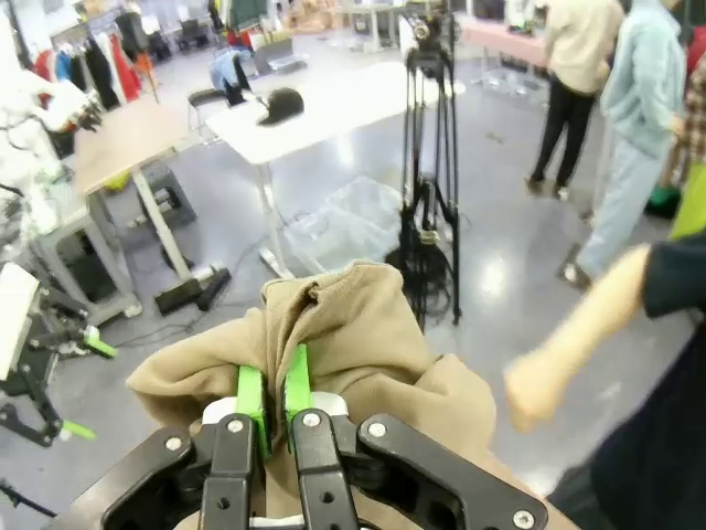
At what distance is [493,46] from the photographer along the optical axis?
3687 millimetres

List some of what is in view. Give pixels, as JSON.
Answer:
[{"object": "tan cloth", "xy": [353, 332]}]

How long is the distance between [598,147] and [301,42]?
4910mm

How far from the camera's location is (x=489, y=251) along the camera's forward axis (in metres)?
2.26

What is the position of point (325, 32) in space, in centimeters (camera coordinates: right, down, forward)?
(-43.6, -398.9, 582.4)

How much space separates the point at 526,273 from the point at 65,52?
12.877 ft

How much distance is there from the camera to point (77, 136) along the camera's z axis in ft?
6.68

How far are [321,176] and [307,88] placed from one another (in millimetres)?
1100

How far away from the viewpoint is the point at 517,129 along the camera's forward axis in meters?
3.36

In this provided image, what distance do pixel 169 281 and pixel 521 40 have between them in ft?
12.66

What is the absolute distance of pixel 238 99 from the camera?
127.13 inches

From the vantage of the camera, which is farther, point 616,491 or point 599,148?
point 599,148

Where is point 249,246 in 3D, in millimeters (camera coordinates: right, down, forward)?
(-645, -167, 2470)

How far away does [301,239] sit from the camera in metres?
2.35

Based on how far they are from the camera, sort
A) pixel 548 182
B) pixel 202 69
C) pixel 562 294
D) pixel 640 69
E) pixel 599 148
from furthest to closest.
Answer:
1. pixel 202 69
2. pixel 599 148
3. pixel 548 182
4. pixel 562 294
5. pixel 640 69

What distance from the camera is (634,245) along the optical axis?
2135mm

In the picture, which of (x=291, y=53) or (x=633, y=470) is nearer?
(x=633, y=470)

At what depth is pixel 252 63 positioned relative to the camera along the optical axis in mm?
4553
